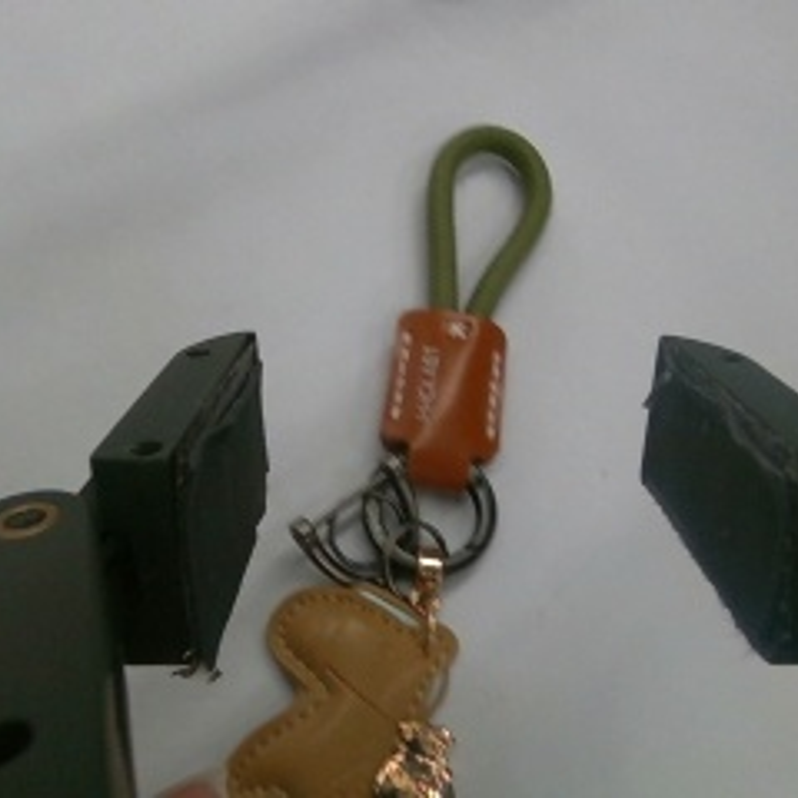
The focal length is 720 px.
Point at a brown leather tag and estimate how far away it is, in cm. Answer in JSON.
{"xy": [450, 357], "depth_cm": 15.9}
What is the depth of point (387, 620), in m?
0.137
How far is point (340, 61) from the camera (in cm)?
20.1
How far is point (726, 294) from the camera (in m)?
0.201
